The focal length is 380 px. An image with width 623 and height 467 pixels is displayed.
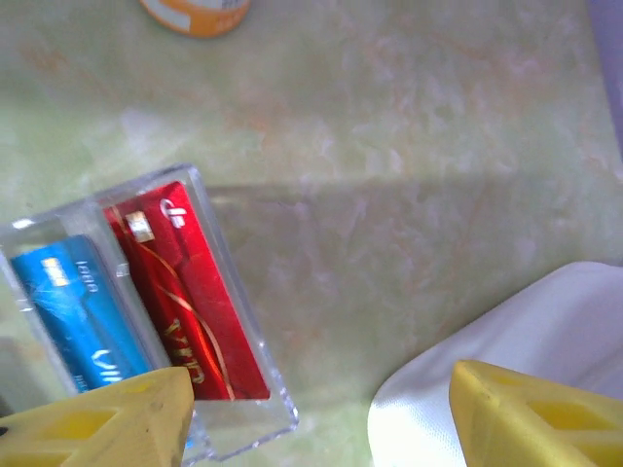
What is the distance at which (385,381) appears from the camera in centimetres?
22.5

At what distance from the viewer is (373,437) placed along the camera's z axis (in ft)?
0.711

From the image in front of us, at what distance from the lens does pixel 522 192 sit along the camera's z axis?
25.5 centimetres

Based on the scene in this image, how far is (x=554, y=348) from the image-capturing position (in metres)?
0.195

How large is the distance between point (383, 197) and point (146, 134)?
12.6cm

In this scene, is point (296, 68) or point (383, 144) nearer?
point (296, 68)

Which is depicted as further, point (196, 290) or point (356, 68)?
point (356, 68)

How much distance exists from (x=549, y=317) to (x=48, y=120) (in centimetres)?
27.4

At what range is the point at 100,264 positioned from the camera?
0.409ft

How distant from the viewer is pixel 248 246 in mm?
191

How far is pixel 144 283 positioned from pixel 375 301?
128 mm

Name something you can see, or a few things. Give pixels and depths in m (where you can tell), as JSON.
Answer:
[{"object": "clear tray", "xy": [255, 336]}, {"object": "red credit card", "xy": [190, 292], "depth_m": 0.135}, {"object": "blue credit card", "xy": [78, 311], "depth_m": 0.139}]

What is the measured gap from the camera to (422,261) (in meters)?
0.230

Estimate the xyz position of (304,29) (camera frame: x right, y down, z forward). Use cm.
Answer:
(-0.5, -10.5, 19.3)

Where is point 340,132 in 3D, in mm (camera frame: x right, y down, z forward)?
(14, -55, 204)

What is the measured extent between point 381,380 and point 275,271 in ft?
0.312

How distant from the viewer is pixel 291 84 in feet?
0.632

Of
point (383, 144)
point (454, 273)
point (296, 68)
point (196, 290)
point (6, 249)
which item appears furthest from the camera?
point (454, 273)
